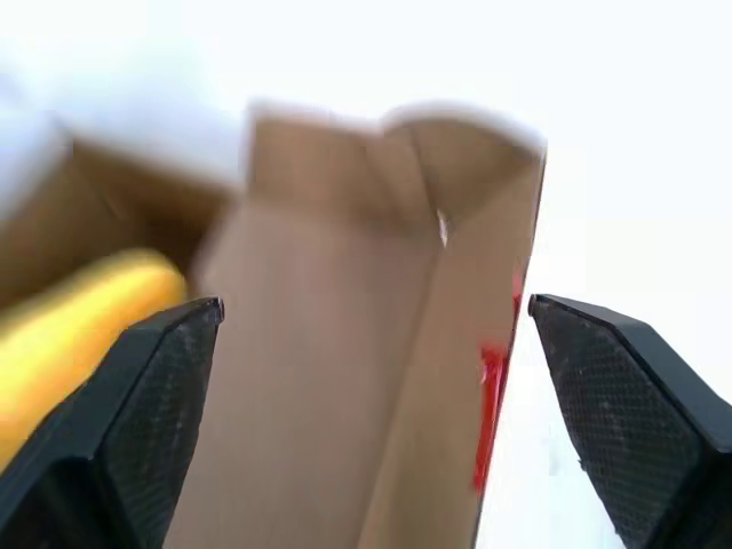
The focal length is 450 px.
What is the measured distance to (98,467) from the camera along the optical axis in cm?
5.3

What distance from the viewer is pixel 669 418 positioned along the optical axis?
60mm

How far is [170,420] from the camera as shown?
7.0cm

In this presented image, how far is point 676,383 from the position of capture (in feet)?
0.203

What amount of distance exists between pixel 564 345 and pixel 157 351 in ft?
0.236

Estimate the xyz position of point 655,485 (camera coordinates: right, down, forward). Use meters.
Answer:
(0.042, 0.030, 0.062)

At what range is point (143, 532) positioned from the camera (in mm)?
62

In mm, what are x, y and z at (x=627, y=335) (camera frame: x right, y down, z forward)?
(43, 10, 71)

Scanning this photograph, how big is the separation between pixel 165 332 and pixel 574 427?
74 millimetres

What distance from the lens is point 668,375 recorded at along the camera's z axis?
63mm

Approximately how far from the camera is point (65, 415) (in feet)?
0.190

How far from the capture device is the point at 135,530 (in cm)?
6.0

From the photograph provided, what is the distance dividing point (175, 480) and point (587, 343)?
7.2cm

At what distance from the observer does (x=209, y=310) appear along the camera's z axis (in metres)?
0.094

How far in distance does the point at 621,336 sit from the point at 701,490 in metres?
0.023

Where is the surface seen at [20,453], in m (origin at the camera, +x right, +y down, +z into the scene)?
(-0.042, 0.023, 0.055)
